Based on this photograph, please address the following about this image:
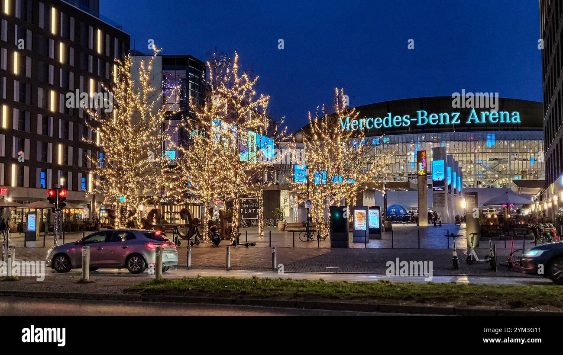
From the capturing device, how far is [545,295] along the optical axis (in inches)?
458

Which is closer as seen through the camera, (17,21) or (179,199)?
(179,199)

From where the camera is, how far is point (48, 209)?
191ft

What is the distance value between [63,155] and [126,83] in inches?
1624

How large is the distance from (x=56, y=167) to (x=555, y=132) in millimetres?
59094

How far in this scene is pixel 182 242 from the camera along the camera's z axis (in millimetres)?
37125

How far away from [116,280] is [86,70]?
6969 cm

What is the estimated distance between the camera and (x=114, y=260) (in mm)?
19266

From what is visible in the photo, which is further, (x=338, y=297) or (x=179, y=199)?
(x=179, y=199)

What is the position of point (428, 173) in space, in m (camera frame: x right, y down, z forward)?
(20.12, -0.59, 77.62)

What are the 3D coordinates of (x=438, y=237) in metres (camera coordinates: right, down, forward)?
(10.95, 4.21, 39.69)

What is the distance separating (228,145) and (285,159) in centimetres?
3846

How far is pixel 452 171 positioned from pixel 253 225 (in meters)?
28.3

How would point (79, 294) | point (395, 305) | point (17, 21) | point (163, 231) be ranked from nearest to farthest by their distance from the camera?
point (395, 305), point (79, 294), point (163, 231), point (17, 21)

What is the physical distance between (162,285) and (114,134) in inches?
980

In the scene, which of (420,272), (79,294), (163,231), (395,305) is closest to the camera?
(395,305)

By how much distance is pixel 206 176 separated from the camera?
3672 cm

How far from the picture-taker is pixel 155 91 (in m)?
50.2

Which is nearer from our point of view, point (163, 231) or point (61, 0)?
point (163, 231)

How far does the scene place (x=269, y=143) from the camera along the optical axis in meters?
43.5

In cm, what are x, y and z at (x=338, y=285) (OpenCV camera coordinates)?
(140, 263, 1384)

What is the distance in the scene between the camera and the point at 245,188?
36.8 meters

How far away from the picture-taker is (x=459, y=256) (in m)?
24.0
